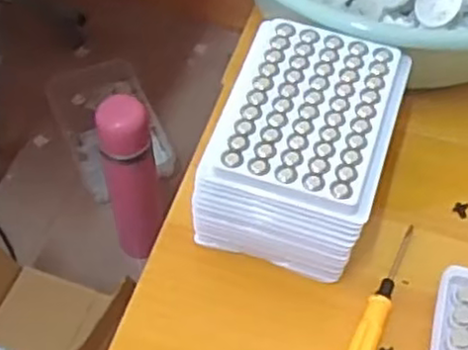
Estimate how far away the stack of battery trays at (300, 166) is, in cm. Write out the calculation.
Edge pixels: (332, 31), (262, 260)
Real span ≈ 15.1 cm
Span in the image = √((332 − 262)² + (260 − 31)²) = 239 px
Focal length ≈ 690 px
Distance = focal length × real span / span in the image = 690 × 15.1 / 239 = 43.6 cm
